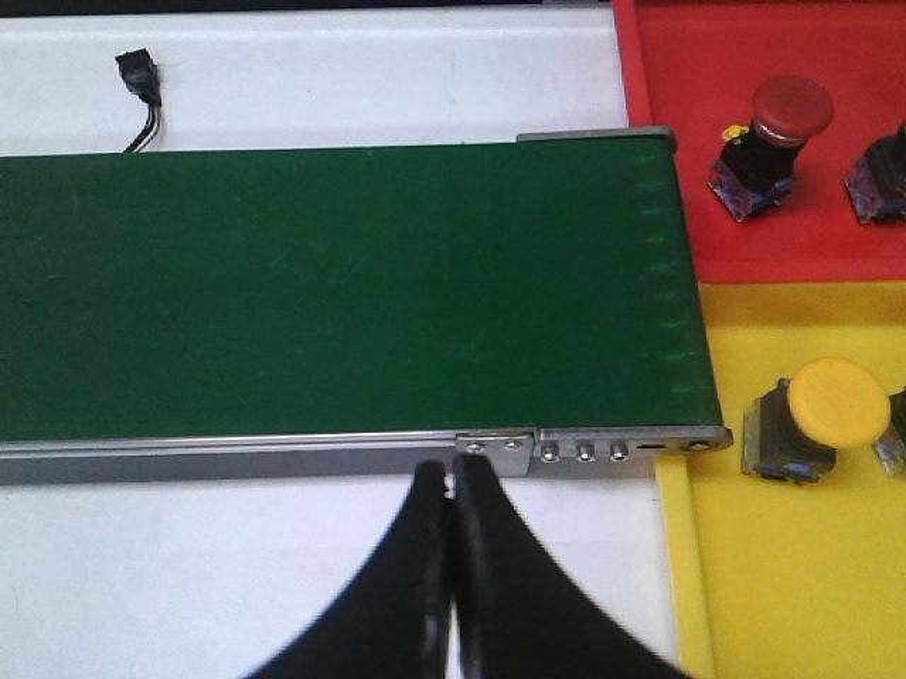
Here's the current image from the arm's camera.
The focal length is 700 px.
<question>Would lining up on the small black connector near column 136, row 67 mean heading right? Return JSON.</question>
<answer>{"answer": false}</answer>
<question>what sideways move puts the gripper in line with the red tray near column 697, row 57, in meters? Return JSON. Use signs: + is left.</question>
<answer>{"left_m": -0.16}</answer>
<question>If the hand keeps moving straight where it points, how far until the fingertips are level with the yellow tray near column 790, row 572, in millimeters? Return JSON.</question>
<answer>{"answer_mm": 165}</answer>
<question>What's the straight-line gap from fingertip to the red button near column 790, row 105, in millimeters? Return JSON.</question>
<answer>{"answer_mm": 311}</answer>
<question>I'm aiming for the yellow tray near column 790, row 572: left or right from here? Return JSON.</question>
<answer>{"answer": "right"}</answer>
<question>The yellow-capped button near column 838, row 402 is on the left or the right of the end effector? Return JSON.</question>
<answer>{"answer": "right"}</answer>
